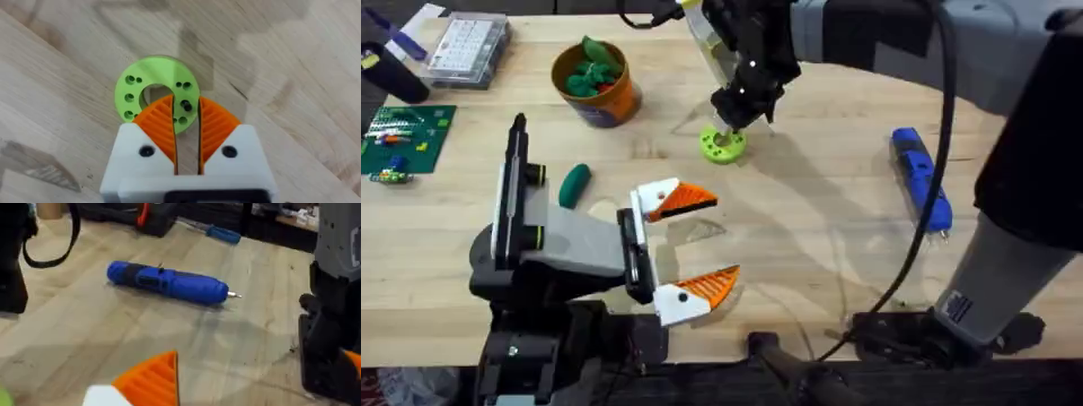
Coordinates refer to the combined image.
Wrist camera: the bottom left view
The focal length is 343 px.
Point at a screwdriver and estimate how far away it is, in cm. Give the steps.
Pixel: (171, 282)
Opposite edges: (107, 269), (234, 297)
Span in the image = √((234 - 107)² + (297 - 269)²) = 130 px
Physical span ≈ 22.9 cm
Distance = focal length · physical span / span in the image = 343 · 22.9 / 130 = 60.4 cm
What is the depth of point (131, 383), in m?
0.133
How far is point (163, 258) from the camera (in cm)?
72.3
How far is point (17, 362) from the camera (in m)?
0.394
